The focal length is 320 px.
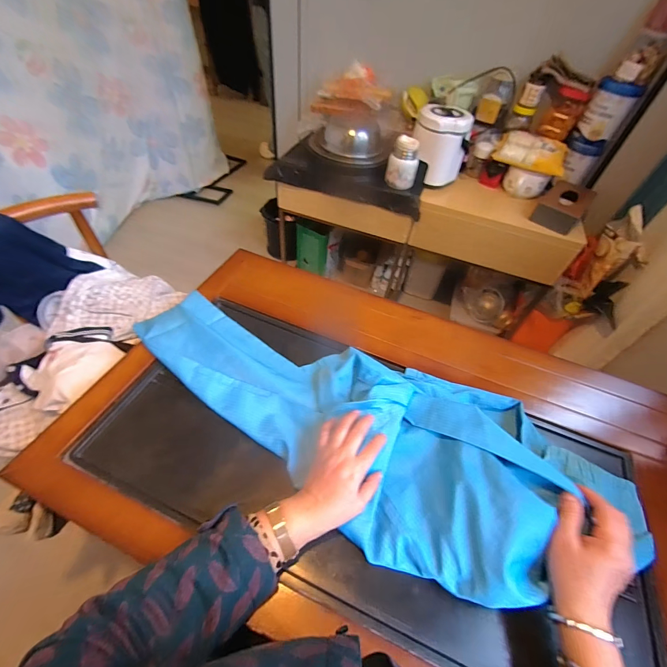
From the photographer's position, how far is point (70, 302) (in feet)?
2.088

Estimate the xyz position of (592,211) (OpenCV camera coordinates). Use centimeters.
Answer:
(84.1, -39.6, 105.0)

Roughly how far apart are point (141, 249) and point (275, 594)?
1488 mm

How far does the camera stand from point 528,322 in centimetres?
115.6

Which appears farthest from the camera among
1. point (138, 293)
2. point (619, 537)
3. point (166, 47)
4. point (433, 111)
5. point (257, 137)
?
point (257, 137)

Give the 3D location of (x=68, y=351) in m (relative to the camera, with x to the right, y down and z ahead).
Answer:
(-0.460, 0.032, 0.562)

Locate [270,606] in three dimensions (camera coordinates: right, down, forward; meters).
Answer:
(-0.068, 0.295, 0.350)

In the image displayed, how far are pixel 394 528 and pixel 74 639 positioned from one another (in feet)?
1.015

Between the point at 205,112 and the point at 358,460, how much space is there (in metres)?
1.697

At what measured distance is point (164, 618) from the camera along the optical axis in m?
0.281

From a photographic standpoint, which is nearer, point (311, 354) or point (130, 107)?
point (311, 354)

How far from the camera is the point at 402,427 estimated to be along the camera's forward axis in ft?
1.558

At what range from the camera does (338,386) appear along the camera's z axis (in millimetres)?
490

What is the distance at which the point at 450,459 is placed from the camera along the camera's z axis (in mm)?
429

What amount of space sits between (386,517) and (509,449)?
17.9 centimetres

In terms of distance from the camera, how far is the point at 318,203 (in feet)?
3.529

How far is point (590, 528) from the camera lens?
0.354 metres

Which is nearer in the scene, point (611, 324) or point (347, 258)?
point (611, 324)

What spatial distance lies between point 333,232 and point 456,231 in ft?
1.456

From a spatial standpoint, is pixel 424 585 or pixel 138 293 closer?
pixel 424 585

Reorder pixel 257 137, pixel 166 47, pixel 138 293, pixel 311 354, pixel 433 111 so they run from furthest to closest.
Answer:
pixel 257 137 > pixel 166 47 > pixel 433 111 > pixel 138 293 > pixel 311 354

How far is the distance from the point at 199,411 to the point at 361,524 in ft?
0.912

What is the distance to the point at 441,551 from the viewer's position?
1.229 feet
